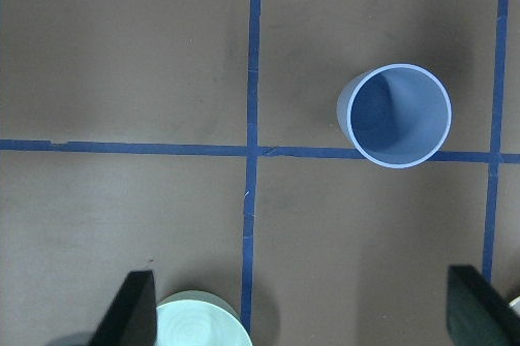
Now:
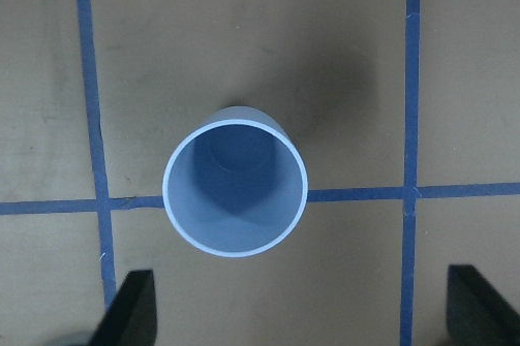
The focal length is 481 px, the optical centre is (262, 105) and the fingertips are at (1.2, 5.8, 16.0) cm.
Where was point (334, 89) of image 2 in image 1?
[439, 70]
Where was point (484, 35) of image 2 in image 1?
out of view
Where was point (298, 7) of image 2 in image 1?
[416, 5]
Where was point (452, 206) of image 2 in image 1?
out of view
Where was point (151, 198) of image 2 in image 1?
[289, 148]
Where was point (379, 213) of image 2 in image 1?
[469, 173]
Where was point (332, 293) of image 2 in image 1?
[427, 238]
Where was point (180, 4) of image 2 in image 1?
out of view
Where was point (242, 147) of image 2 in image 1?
[364, 112]
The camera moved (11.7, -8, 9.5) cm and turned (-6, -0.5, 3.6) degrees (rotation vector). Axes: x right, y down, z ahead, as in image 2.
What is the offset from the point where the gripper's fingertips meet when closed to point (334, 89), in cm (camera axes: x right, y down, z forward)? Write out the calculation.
Same point in image 1: (439, 70)
Lens distortion: small
Without the rotation = (439, 70) rotated by (6, 0.5, -3.6) degrees = (442, 7)
Disparity in x = 442 - 334 = 108 px
Pixels from centre = 442 - 262 = 180 px
Depth = (focal length * move right - pixels from centre * move ahead) / disparity = (481 * 11.7 - 180 * 9.5) / 108 = (5627.7 - 1710) / 108 = 3917.7 / 108 = 36.3 cm
Right of the camera = (x - centre x) * depth / focal length = (334 - 262) * 36.3 / 481 = 5.4 cm
Down from the camera = (y - centre y) * depth / focal length = (89 - 105) * 36.3 / 481 = -1.2 cm
Offset = (right, down, depth) - fingertips = (5.4, -1.2, 36.3) - (1.2, 5.8, 16.0) = (4.2, -7.0, 20.3) cm
If I closed now, would that point be between the fingertips? no
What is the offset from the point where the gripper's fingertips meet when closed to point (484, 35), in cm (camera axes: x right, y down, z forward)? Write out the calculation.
Same point in image 1: out of view, so can't triangulate
Estimated depth: about 35.2 cm
Right of the camera = (x - centre x) * depth / focal length = (484 - 262) * 35.2 / 481 = 16.2 cm
Down from the camera = (y - centre y) * depth / focal length = (35 - 105) * 35.2 / 481 = -5.1 cm
Offset = (right, down, depth) - fingertips = (16.2, -5.1, 35.2) - (1.2, 5.8, 16.0) = (15.0, -10.9, 19.2) cm
If I closed now, would that point be between the fingertips? no
